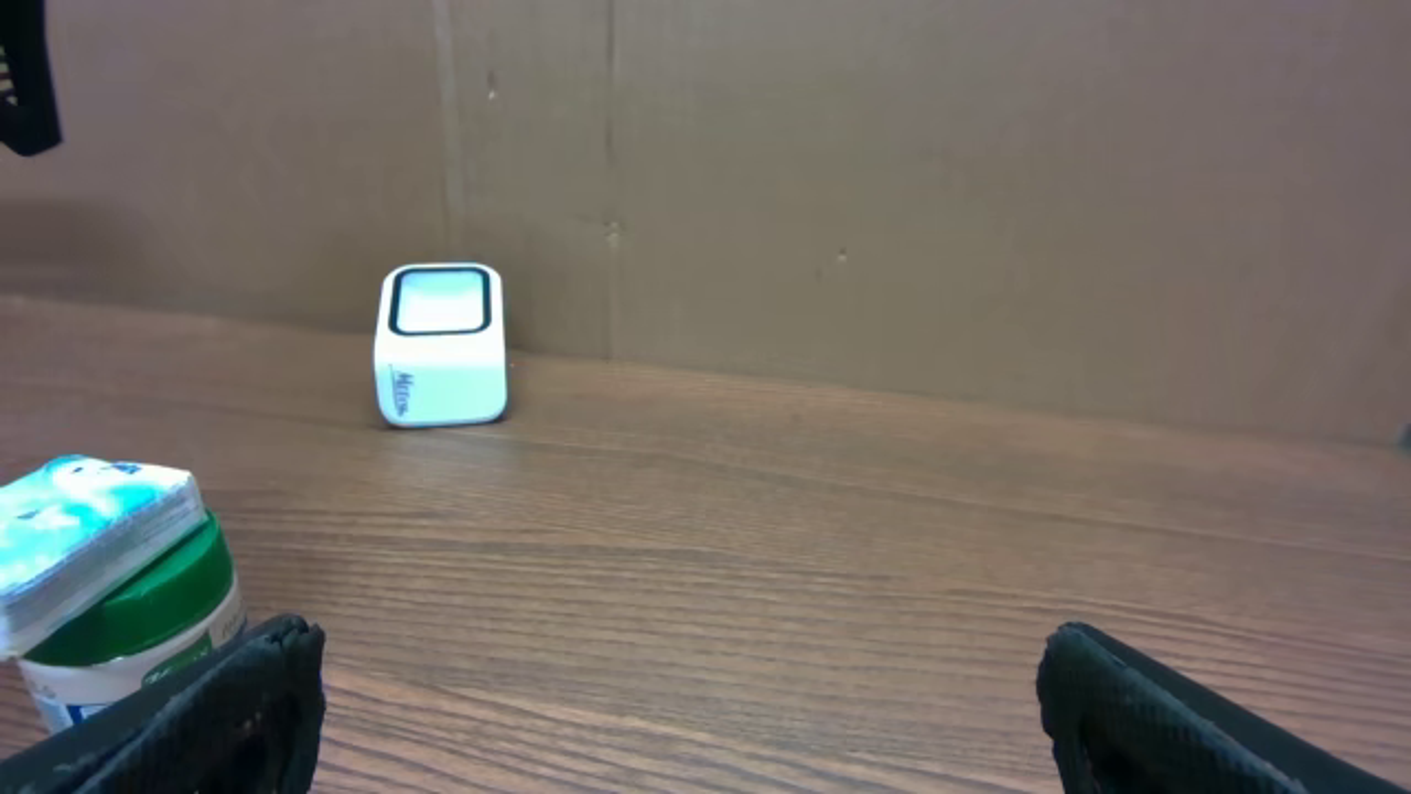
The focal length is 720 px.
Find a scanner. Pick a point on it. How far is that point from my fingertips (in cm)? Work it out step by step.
Where the fingertips would meet: pixel (697, 657), depth ≈ 9.5 cm
Scanner: pixel (444, 345), depth ≈ 50.8 cm
Forward = object depth - fingertip depth = 50.8 - 9.5 = 41.3 cm
Right of the fingertips ≈ -18.1 cm
Down from the fingertips ≈ -7.0 cm
Total distance = √(forward² + right² + down²) = √(41.3² + (-18.1)² + (-7.0)²) = 45.6 cm
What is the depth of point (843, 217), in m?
0.570
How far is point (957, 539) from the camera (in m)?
0.432
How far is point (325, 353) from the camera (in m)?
0.632
